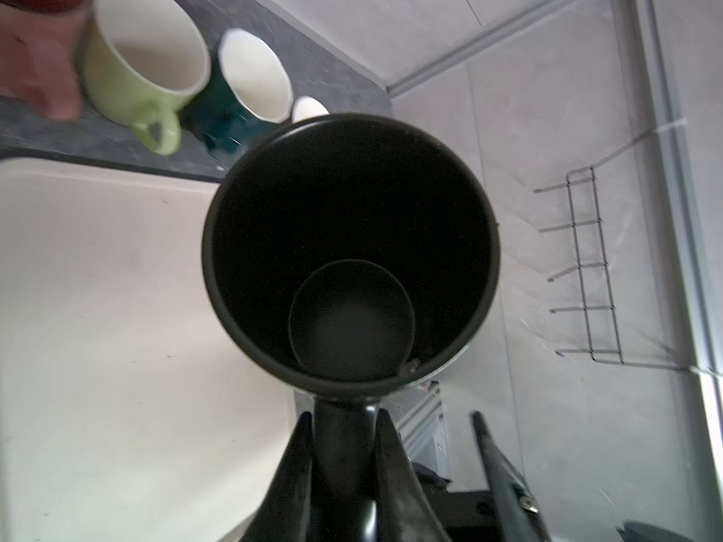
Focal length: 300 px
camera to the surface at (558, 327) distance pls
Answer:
Around 644 mm.
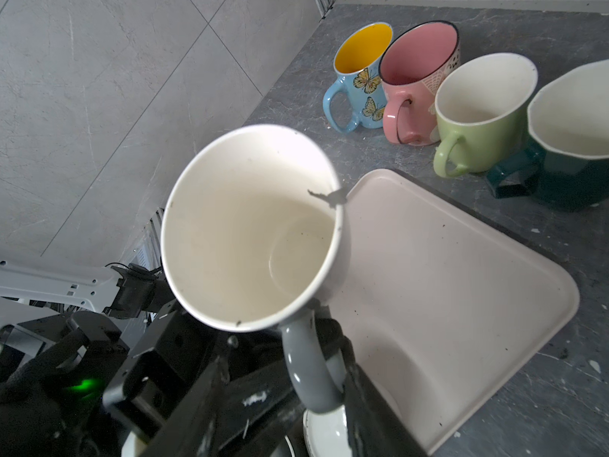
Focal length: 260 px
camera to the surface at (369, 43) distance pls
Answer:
Around 390 mm.
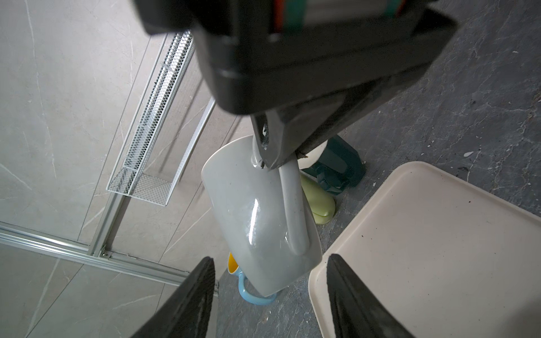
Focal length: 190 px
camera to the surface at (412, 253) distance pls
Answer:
Around 236 mm.
